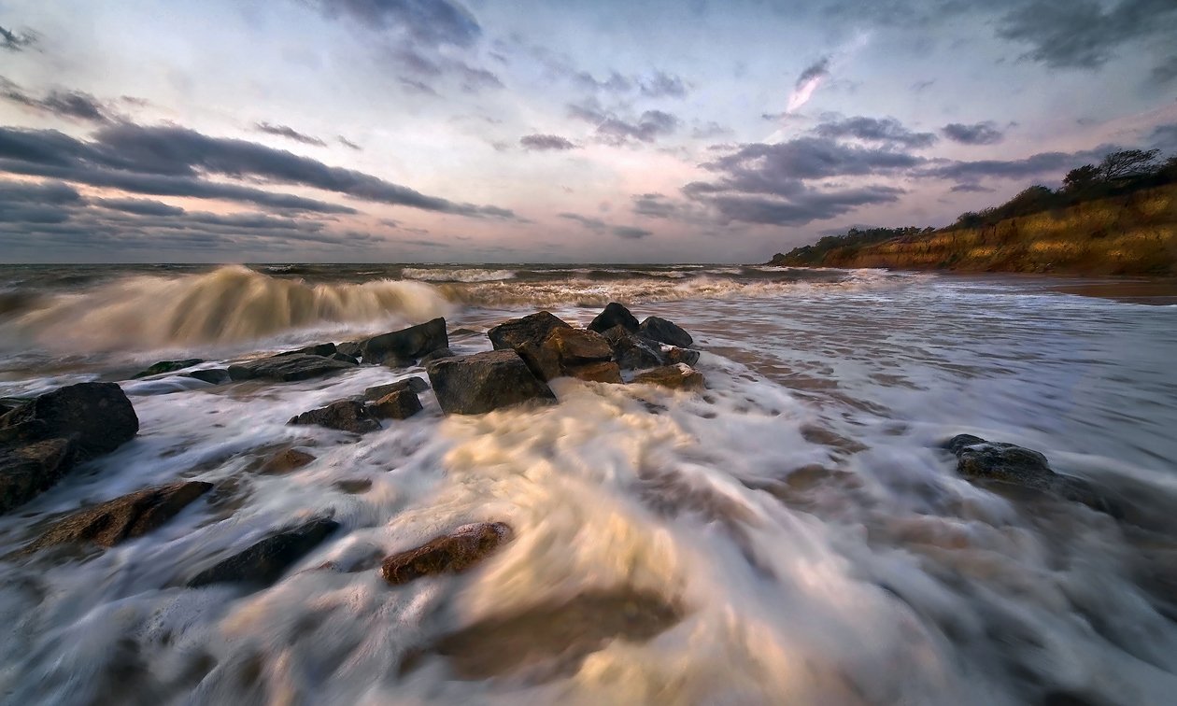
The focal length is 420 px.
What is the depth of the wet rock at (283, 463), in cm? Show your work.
Opposite edges: (258, 472), (314, 455)
Actual span ≈ 35.9 cm
Apparent span = √((314 − 258)² + (472 − 455)²) = 59 px
Distance = focal length × actual span / apparent span = 420 × 35.9 / 59 = 255.6 cm
